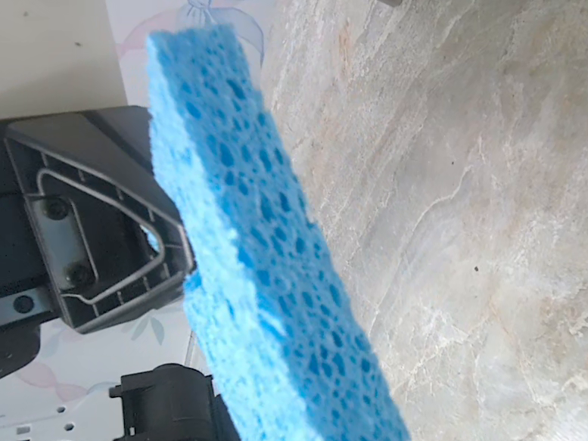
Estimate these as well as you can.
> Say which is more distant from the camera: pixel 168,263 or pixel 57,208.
pixel 57,208
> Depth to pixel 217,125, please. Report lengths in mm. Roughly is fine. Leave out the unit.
102
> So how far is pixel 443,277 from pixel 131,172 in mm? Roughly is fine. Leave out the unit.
245
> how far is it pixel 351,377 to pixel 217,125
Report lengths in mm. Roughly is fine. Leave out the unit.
49
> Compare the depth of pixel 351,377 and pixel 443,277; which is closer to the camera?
pixel 351,377
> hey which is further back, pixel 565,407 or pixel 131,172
pixel 565,407
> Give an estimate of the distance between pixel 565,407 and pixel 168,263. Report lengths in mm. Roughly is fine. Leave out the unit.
219
